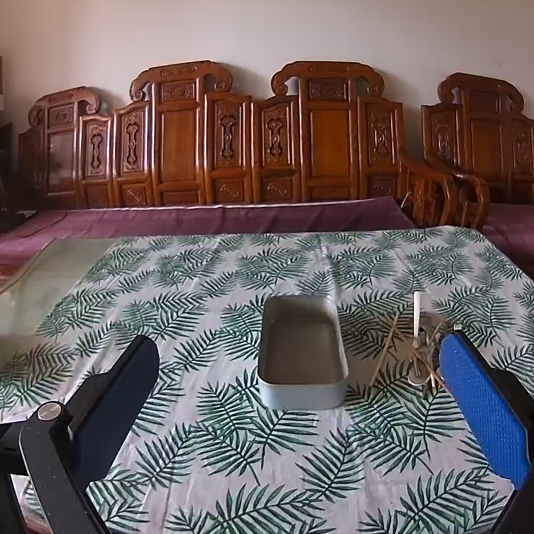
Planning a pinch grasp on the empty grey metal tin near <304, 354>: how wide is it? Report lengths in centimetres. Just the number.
13.6
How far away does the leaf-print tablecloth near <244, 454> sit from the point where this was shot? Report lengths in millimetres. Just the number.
368
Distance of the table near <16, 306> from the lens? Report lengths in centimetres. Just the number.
60.8
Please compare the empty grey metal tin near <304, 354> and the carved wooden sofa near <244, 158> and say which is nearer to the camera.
empty grey metal tin
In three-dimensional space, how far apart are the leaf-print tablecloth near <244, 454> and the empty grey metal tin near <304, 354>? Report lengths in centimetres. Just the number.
20.3
